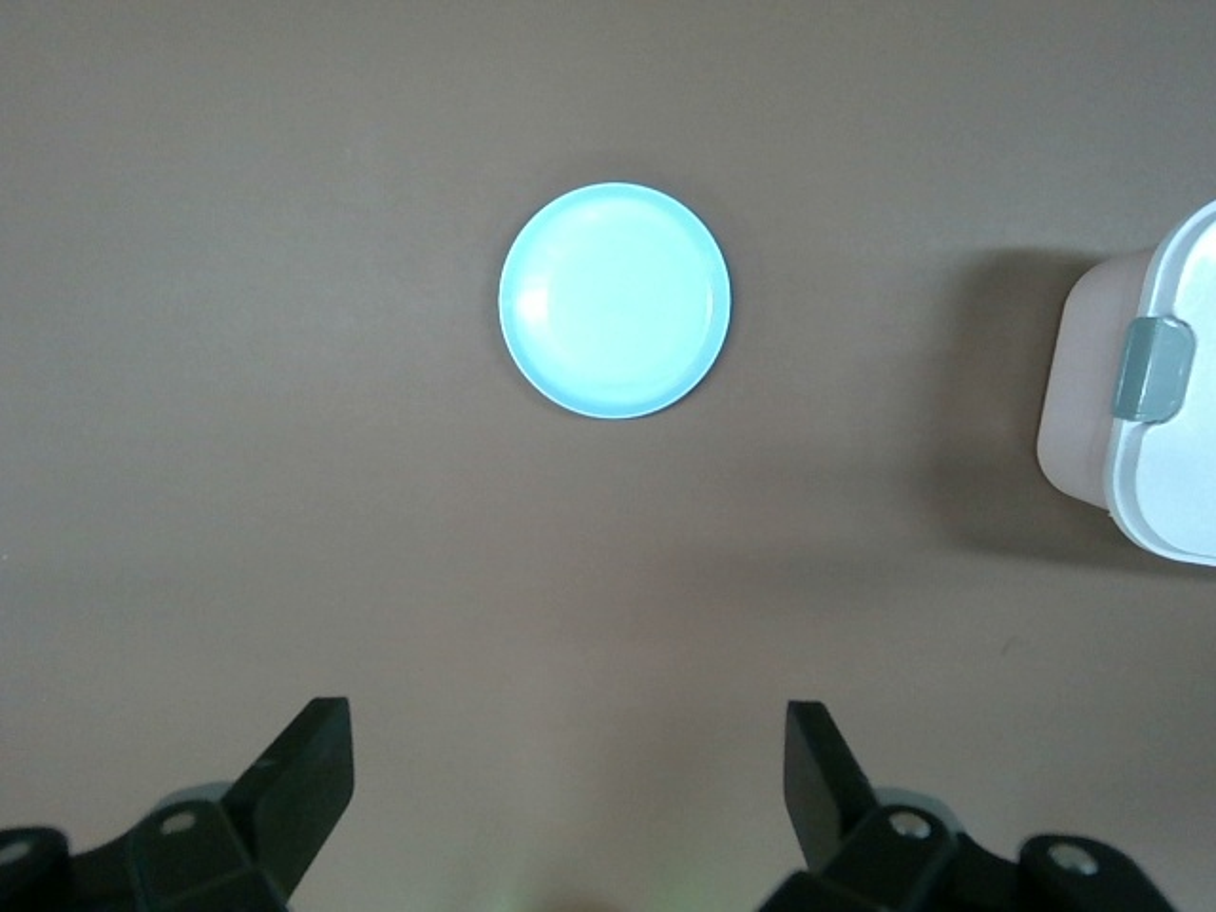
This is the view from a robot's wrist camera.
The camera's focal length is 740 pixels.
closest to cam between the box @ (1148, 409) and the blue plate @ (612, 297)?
The box.
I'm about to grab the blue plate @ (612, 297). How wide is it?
18.3 cm.
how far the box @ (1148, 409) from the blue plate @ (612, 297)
38.0 cm.
